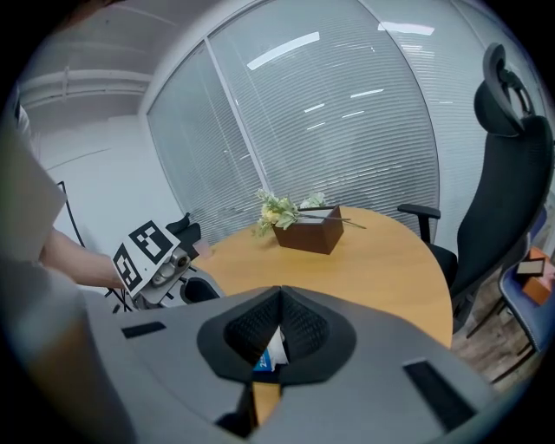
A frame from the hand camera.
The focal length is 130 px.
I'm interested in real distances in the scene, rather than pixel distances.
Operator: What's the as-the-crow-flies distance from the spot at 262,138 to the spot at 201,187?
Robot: 0.699 m
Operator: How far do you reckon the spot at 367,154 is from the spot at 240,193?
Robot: 0.857 m
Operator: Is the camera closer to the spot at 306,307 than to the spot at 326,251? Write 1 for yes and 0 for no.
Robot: 1
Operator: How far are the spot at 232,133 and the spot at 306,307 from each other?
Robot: 1.006 m
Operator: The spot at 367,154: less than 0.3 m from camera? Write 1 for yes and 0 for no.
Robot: 0
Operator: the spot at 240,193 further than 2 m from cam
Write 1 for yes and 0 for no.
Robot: 0
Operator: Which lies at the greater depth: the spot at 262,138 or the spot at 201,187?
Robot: the spot at 201,187
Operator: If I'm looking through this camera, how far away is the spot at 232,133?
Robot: 0.755 m
